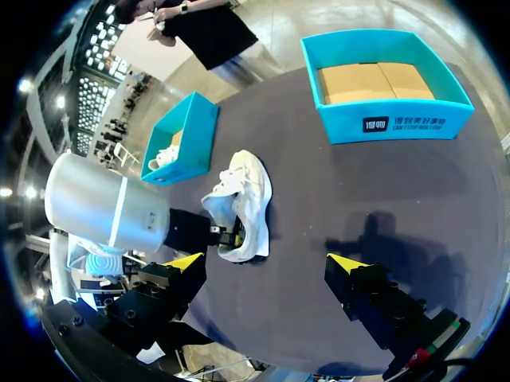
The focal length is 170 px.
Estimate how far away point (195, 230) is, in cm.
24.7
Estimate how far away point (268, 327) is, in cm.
35.8
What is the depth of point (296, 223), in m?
0.38
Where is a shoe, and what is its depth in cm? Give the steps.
Pixel: (249, 192)
Edges: (208, 211), (269, 201)
Span in pixels = sqrt((269 - 208)^2 + (211 - 201)^2) = 62 px
True span ≈ 14.8 cm
Distance from the camera = focal length * true span / span in pixels = 170 * 14.8 / 62 = 40.6 cm
